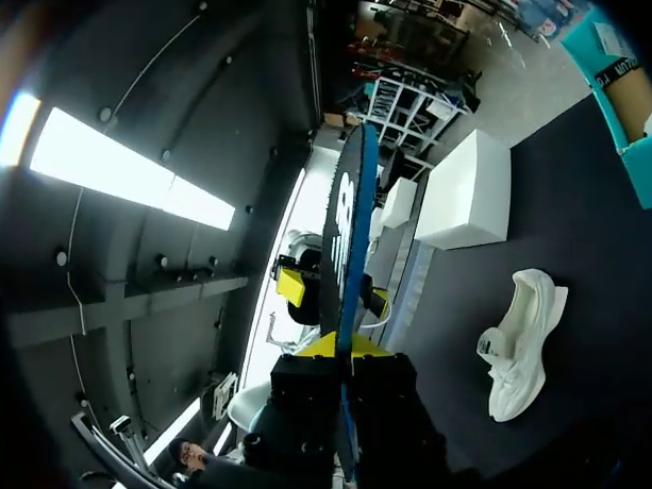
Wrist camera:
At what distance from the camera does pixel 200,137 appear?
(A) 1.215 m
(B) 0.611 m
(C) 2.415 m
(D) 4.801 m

(C)

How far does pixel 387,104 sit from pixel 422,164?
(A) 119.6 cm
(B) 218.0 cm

(A)

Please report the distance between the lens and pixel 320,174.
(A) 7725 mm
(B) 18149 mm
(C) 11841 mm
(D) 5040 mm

(D)

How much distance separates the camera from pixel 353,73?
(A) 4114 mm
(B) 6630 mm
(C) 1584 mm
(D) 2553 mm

(D)

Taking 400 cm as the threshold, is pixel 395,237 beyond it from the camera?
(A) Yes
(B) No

(B)

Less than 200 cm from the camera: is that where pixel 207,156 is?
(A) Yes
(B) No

(B)

